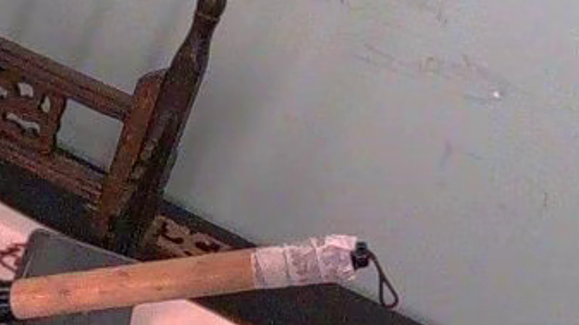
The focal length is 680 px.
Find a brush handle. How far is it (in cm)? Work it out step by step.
Location: (315, 260)
Endpoints: (9, 298), (350, 257)
Span in pixels = √((350 − 9)² + (298 − 257)²) = 343 px
Real span ≈ 11.1 cm
Depth = focal length × real span ÷ span in pixels = 680 × 11.1 ÷ 343 = 22.0 cm
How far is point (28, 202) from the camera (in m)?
0.40
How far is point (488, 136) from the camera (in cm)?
39.4
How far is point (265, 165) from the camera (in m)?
0.44
